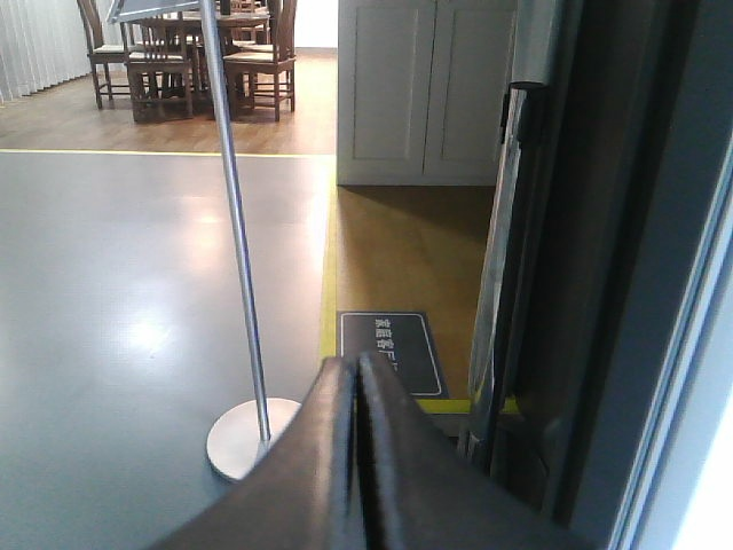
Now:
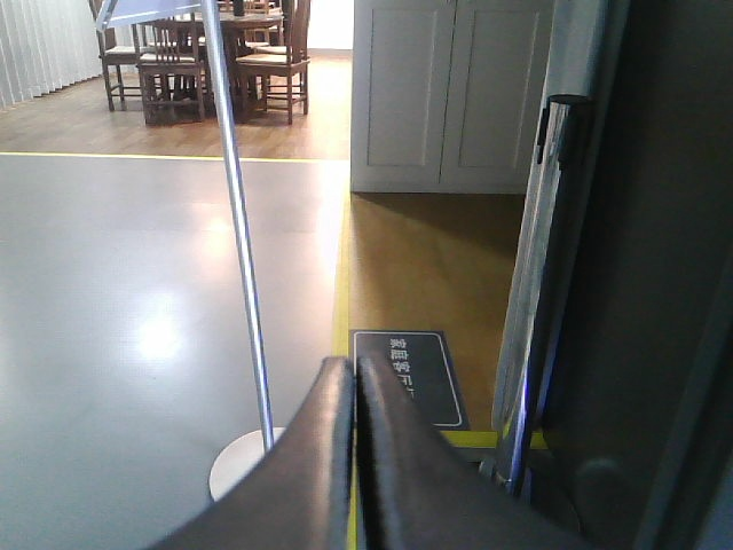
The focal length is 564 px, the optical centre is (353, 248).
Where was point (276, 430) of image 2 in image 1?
[269, 401]
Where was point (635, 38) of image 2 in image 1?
[589, 30]
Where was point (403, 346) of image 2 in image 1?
[388, 326]
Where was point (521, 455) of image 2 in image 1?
[491, 417]
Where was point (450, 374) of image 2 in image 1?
[431, 350]
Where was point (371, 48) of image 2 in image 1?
[355, 45]
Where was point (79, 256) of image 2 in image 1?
[74, 246]
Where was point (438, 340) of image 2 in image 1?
[420, 320]
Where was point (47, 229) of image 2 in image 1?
[41, 222]
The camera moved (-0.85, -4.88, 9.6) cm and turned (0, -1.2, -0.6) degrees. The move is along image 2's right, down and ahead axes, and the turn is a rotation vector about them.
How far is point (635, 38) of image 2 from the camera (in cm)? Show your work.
In image 1: (589, 30)
Lens distortion: small
Without the rotation = (589, 30) rotated by (0, 1.2, 0.6) degrees = (605, 31)
Disparity in x = 605 − 635 = -30 px
Pixels from centre = 605 − 353 = 252 px
Depth = (focal length × move right − pixels from centre × move ahead) / disparity = (564 × (-0.85) − 252 × 9.6) / (-30) = (-479.4 − 2419.2) / (-30) = -2898.6 / (-30) = 96.6 cm
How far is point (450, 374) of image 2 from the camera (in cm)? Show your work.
In image 1: (431, 350)
Lens distortion: small
Without the rotation = (431, 350) rotated by (0, 1.2, 0.6) degrees = (442, 351)
Disparity in y = 351 − 374 = -23 px
Pixels from centre = 351 − 248 = 103 px
Depth = (focal length × move down − pixels from centre × move ahead) / disparity = (564 × (-4.88) − 103 × 9.6) / (-23) = (-2752.32 − 988.8) / (-23) = -3741.12 / (-23) = 162.7 cm
